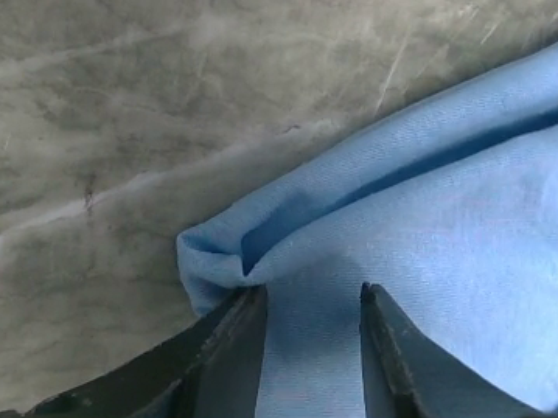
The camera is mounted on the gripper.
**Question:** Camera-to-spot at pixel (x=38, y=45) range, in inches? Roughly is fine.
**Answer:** 4

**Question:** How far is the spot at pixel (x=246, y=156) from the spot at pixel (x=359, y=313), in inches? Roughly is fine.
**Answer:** 2

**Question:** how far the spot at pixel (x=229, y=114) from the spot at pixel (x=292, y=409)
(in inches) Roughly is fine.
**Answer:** 3

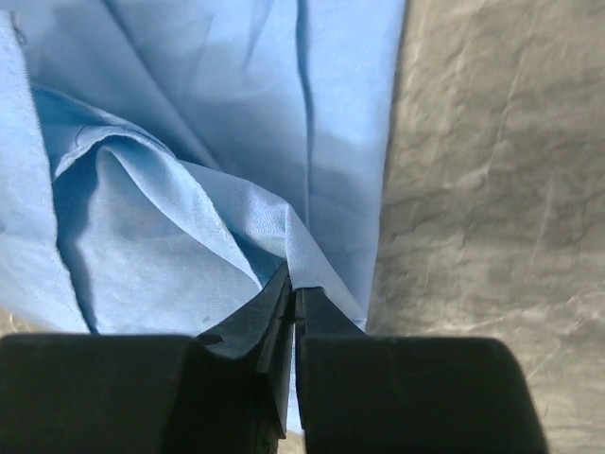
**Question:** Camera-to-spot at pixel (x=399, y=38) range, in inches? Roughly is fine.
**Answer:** 5

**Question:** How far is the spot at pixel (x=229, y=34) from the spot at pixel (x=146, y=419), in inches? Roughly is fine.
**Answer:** 5

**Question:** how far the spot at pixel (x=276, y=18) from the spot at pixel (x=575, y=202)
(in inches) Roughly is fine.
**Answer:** 5

